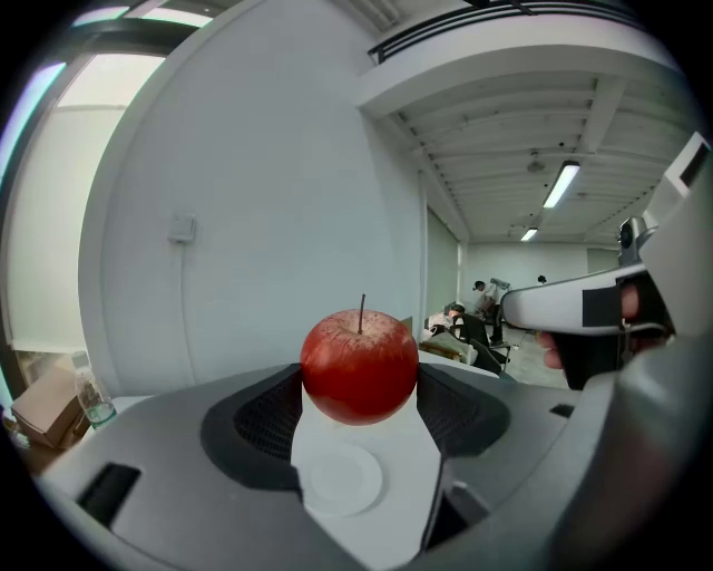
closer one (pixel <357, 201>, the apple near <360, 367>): the apple near <360, 367>
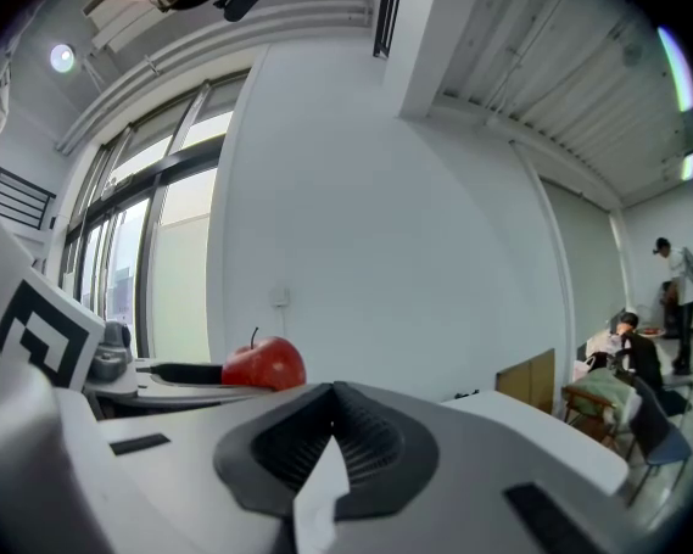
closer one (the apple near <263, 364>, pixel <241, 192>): the apple near <263, 364>
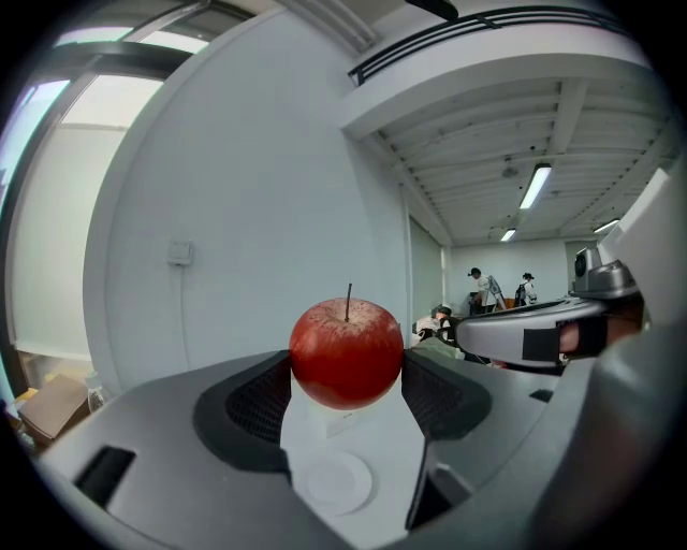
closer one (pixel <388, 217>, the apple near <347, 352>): the apple near <347, 352>
